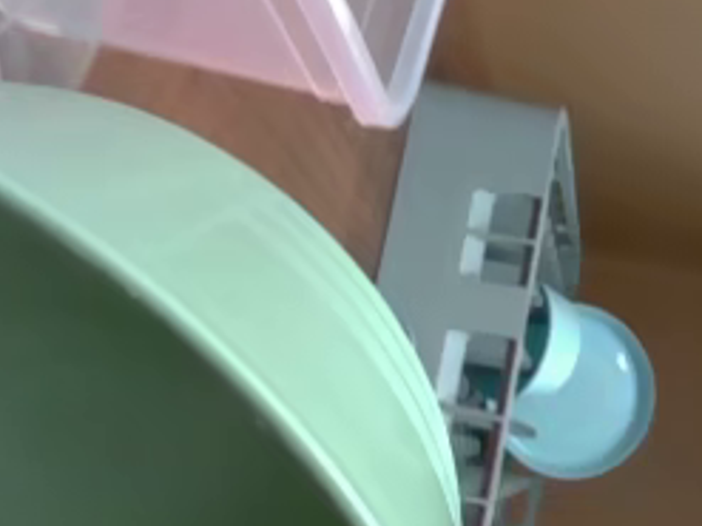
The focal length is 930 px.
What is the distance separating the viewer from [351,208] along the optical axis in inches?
20.73

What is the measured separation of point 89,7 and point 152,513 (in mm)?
148

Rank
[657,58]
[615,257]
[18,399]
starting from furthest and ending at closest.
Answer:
[615,257] > [657,58] > [18,399]

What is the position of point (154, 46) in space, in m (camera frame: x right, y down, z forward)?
(-0.047, -0.053, 0.231)

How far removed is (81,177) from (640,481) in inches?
43.34

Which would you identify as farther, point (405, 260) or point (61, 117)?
point (405, 260)

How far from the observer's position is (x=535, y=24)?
732mm

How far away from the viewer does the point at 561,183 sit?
0.75 m

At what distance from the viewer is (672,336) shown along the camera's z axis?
108.8cm

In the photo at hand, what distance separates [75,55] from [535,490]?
93.4 cm

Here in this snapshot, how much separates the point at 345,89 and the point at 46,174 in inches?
4.75

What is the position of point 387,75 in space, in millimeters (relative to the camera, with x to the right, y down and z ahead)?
(9, -42, 207)

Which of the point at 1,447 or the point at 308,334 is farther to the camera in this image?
the point at 1,447

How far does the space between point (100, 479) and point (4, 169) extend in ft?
0.22

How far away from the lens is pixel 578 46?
74.2 cm

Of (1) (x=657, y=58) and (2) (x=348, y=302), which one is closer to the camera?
(2) (x=348, y=302)

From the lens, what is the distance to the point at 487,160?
1.948 feet

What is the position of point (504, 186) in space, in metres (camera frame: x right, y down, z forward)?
(0.099, -0.050, 0.589)

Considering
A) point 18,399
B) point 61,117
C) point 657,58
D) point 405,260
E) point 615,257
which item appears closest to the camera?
point 61,117

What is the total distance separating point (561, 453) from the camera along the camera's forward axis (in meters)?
0.95

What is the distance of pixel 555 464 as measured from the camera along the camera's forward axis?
0.95 meters

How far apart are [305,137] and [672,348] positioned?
2.563ft

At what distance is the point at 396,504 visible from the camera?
75 mm
